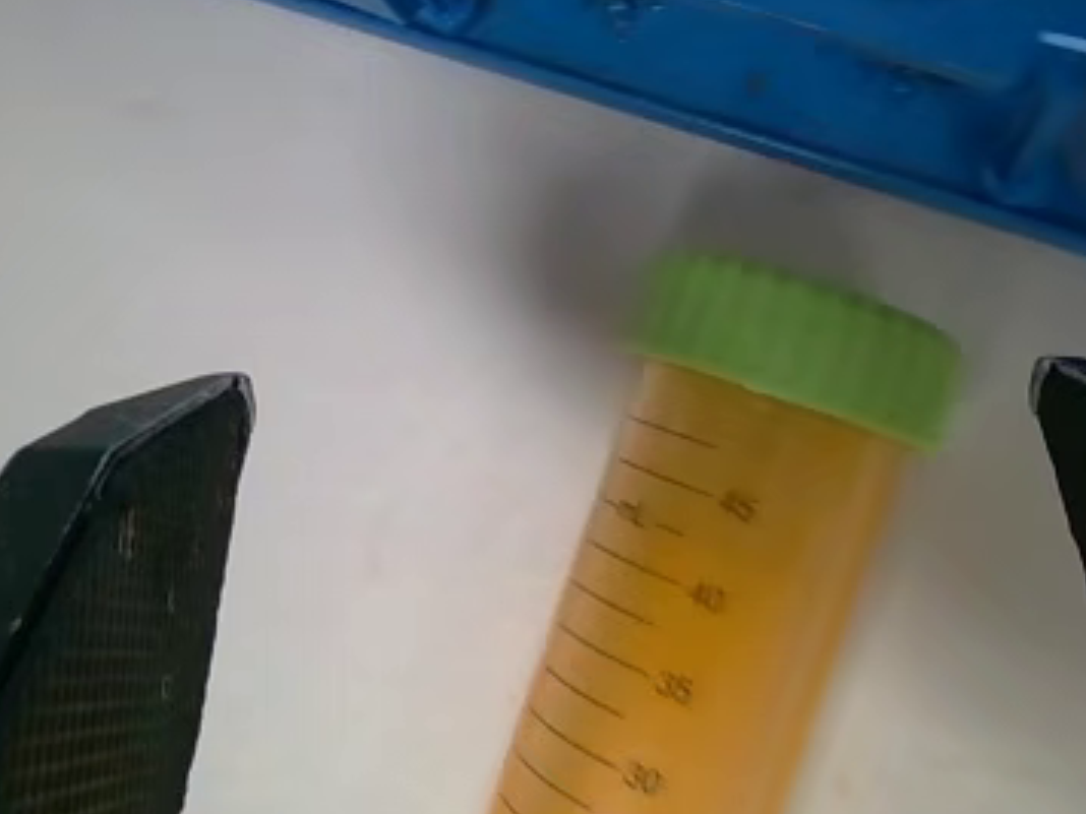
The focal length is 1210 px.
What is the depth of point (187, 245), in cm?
17.4
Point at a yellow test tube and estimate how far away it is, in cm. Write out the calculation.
Pixel: (785, 397)
Endpoints: (549, 637), (811, 720)
Size in the image = √((811 - 549)² + (720 - 637)²) = 275 px
Real size ≈ 3.2 cm
Distance = focal length · real size / size in the image = 1210 · 3.2 / 275 = 14.1 cm
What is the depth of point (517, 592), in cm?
15.8
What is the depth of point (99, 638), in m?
0.070
